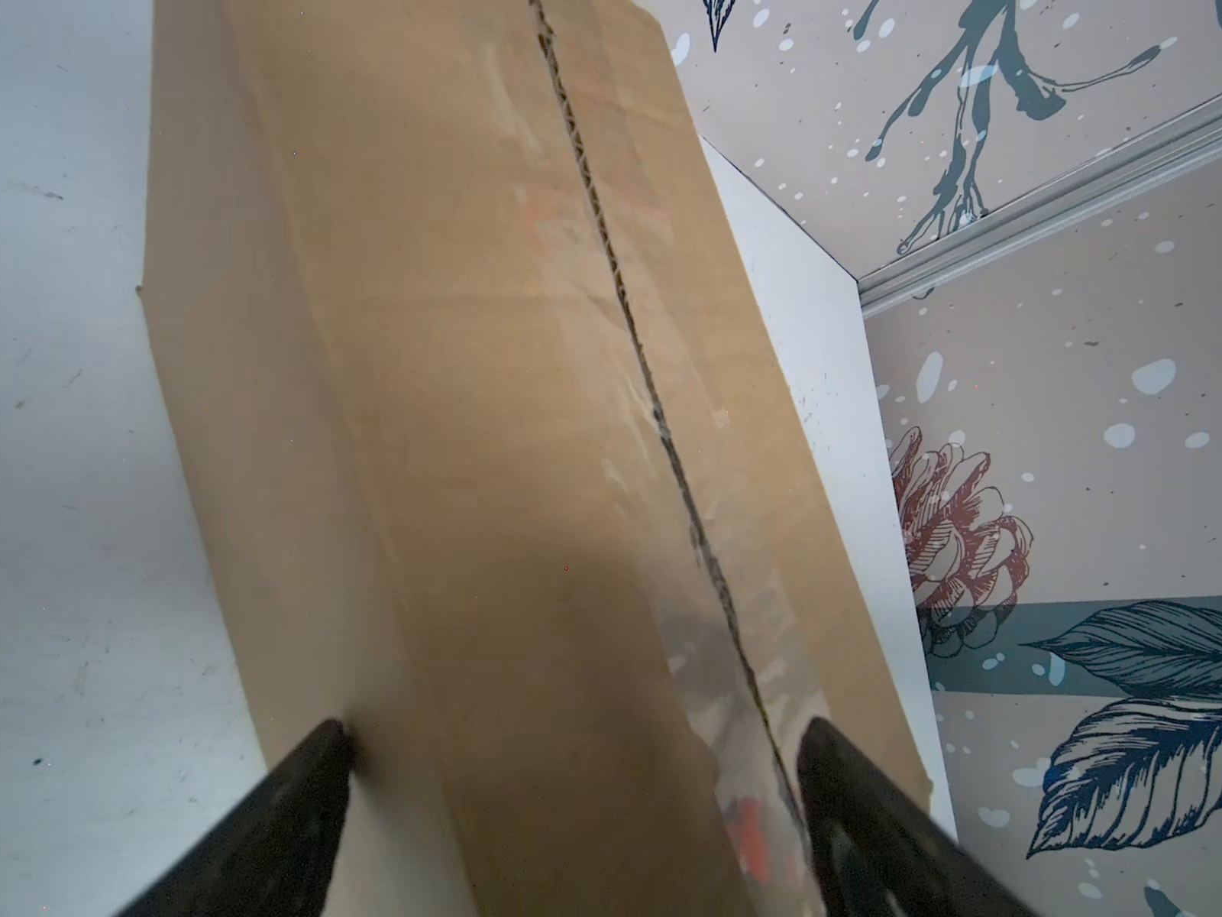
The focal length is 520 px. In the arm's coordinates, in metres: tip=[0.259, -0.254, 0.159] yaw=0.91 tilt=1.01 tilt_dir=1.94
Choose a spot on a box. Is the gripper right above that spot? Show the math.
Box: pixel (476, 398)
Going straight down, the gripper lands at: (568, 744)
Error right in the picture: about -0.030 m
Error up in the picture: about 0.051 m
Picture right, in the arm's axes = (cos(yaw), sin(yaw)) = (cos(0.91), sin(0.91)) = (0.614, 0.790)
Picture up, in the arm's axes = (-sin(yaw), cos(yaw)) = (-0.790, 0.614)
Move = error right * picture right + error up * picture up = -0.030 * (0.614, 0.790) + 0.051 * (-0.790, 0.614) = (-0.059, 0.008) m
Target = tip + move = (0.259, -0.254) + (-0.059, 0.008) = (0.200, -0.246) m
Distance to move = sqrt((-0.059)^2 + 0.008^2) = 0.060 m
Lined up (within 0.02 m)? 0.060 >= 0.02, so no
